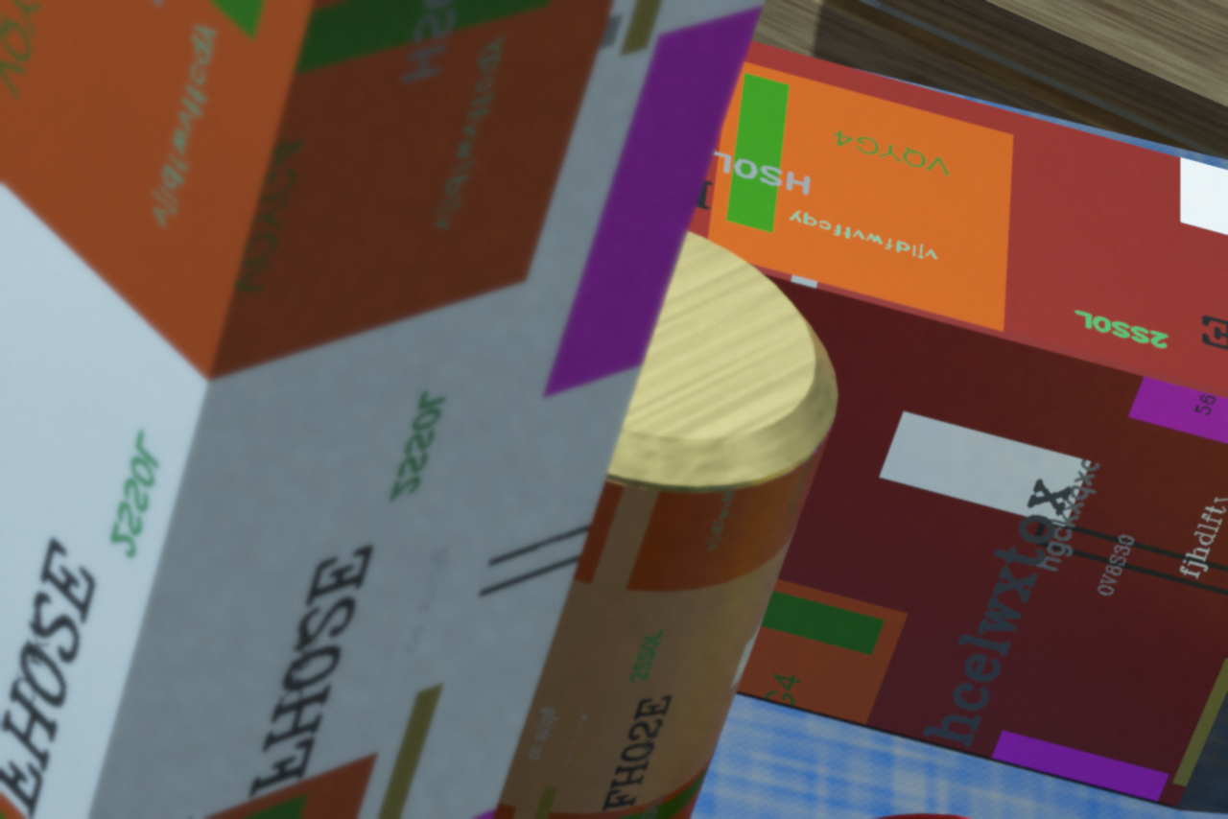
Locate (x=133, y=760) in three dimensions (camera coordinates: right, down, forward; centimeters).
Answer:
(-4.3, 3.1, 49.7)

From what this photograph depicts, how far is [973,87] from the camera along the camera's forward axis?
1.866 meters

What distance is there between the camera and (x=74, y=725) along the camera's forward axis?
19.53 inches

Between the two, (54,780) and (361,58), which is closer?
(361,58)

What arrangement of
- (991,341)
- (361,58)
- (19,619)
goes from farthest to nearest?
(991,341) → (19,619) → (361,58)

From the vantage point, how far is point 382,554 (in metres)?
0.504

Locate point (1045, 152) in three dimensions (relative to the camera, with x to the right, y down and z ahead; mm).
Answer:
(65, -39, 849)

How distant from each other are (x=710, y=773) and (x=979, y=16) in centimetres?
104.0

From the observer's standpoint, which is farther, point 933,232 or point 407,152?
point 933,232

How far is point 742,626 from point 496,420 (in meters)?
0.194

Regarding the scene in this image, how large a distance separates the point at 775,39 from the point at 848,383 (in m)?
1.077

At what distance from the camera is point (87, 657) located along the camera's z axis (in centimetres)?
49.2

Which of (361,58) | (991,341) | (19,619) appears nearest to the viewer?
(361,58)

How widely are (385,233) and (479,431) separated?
34 mm

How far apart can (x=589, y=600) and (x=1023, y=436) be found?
155 millimetres

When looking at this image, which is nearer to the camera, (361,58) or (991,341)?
(361,58)

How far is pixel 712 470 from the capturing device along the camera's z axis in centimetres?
66.9

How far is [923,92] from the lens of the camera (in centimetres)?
85.3

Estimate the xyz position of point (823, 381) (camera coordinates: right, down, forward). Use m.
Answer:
(0.026, -0.003, 0.688)

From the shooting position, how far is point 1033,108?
6.108 ft

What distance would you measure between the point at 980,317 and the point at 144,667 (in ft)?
1.100

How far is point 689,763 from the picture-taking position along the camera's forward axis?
0.706 m

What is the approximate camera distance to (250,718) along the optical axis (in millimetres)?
506
